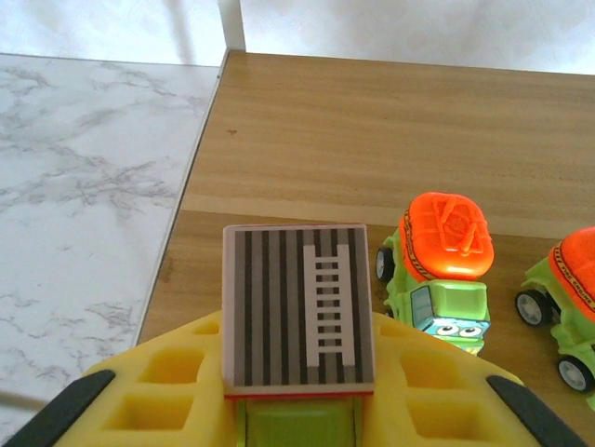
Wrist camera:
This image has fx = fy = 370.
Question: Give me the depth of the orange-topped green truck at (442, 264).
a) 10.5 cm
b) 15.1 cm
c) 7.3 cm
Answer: a)

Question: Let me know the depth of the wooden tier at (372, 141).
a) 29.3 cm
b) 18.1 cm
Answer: b)

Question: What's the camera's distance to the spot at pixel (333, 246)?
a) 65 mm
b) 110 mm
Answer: a)

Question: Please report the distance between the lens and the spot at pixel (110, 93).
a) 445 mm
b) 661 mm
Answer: a)

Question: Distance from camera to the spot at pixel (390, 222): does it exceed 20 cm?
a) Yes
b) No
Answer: b)

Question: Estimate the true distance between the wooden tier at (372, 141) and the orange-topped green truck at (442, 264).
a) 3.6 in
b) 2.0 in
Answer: a)

